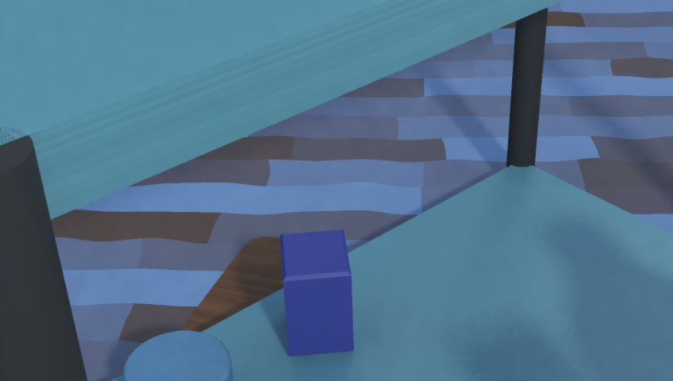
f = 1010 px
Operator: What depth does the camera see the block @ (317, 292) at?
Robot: 0.416 m
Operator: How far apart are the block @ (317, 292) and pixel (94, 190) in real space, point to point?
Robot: 0.255 m
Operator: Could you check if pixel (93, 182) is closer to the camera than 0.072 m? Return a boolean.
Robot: false
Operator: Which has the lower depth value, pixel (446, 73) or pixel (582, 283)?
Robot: pixel (582, 283)
